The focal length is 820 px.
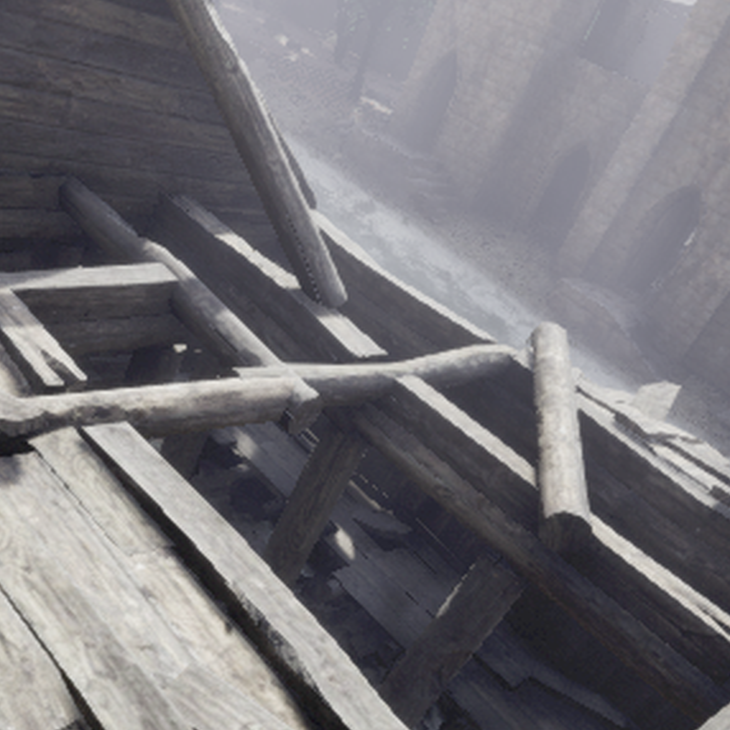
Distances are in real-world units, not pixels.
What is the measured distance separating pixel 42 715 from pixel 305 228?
6878mm

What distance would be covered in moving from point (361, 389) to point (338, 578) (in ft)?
10.3

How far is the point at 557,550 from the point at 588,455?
3188 mm

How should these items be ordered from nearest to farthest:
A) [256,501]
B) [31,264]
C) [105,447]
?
[105,447] < [31,264] < [256,501]

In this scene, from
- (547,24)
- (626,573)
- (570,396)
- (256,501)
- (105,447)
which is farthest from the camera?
(547,24)

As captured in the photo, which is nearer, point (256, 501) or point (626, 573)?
point (626, 573)

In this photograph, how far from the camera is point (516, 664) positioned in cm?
1026

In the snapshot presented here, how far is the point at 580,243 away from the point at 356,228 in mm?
8359

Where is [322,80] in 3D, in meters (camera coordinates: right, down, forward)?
(-2.56, -14.17, 44.68)

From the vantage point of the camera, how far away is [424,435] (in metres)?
8.80

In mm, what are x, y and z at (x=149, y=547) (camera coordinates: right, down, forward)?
(-1411, 1192, 5055)

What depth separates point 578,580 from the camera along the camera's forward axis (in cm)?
779

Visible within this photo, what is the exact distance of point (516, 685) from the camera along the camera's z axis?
9914 millimetres

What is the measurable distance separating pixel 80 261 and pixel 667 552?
8273mm

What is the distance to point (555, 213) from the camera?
38858 mm

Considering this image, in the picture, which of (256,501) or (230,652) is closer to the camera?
(230,652)

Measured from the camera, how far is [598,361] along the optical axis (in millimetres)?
29375

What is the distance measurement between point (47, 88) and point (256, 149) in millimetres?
2486

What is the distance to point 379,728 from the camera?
14.4ft

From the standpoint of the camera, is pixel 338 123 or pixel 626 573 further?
pixel 338 123

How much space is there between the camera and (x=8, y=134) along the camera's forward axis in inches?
365

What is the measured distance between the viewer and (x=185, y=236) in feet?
35.8

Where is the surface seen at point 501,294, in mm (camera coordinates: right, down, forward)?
(4706, -2291, 31586)
